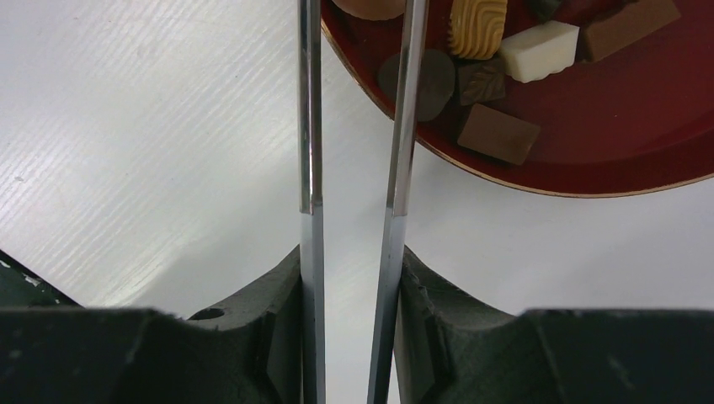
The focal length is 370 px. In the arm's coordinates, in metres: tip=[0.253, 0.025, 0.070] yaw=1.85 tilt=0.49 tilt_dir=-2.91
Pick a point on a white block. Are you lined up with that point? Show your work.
White block: at (536, 52)
Going straight down, the gripper lands at: (350, 188)
Offset right in the image ≈ 0.080 m
Offset up in the image ≈ 0.073 m
Image right, in the arm's axes = (cos(yaw), sin(yaw)) = (cos(1.85), sin(1.85)) = (-0.276, 0.961)
Image up, in the arm's axes = (-sin(yaw), cos(yaw)) = (-0.961, -0.276)
Move = offset right × image right + offset up × image up = 0.080 × (-0.276, 0.961) + 0.073 × (-0.961, -0.276) = (-0.092, 0.057) m
New position = tip + move = (0.253, 0.025) + (-0.092, 0.057) = (0.161, 0.082) m
Length of the move = √((-0.092)² + 0.057²) = 0.108 m
Lined up (within 0.02 m)? 0.108 ≥ 0.02, so no
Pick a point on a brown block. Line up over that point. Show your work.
Brown block: at (497, 135)
Going straight down, the gripper lands at: (350, 188)
Offset right in the image ≈ 0.072 m
Offset up in the image ≈ 0.036 m
Image right, in the arm's axes = (cos(yaw), sin(yaw)) = (cos(1.85), sin(1.85)) = (-0.276, 0.961)
Image up, in the arm's axes = (-sin(yaw), cos(yaw)) = (-0.961, -0.276)
Move = offset right × image right + offset up × image up = 0.072 × (-0.276, 0.961) + 0.036 × (-0.961, -0.276) = (-0.054, 0.059) m
New position = tip + move = (0.253, 0.025) + (-0.054, 0.059) = (0.199, 0.084) m
Length of the move = √((-0.054)² + 0.059²) = 0.080 m
Lined up before the move (within 0.02 m)? 0.080 ≥ 0.02, so no
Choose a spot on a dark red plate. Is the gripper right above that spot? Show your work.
Dark red plate: at (620, 109)
Going straight down, the gripper lands at: (350, 188)
Offset right in the image ≈ 0.140 m
Offset up in the image ≈ 0.045 m
Image right, in the arm's axes = (cos(yaw), sin(yaw)) = (cos(1.85), sin(1.85)) = (-0.276, 0.961)
Image up, in the arm's axes = (-sin(yaw), cos(yaw)) = (-0.961, -0.276)
Move = offset right × image right + offset up × image up = 0.140 × (-0.276, 0.961) + 0.045 × (-0.961, -0.276) = (-0.082, 0.122) m
New position = tip + move = (0.253, 0.025) + (-0.082, 0.122) = (0.171, 0.147) m
Length of the move = √((-0.082)² + 0.122²) = 0.147 m
Lined up (within 0.02 m)? 0.147 ≥ 0.02, so no
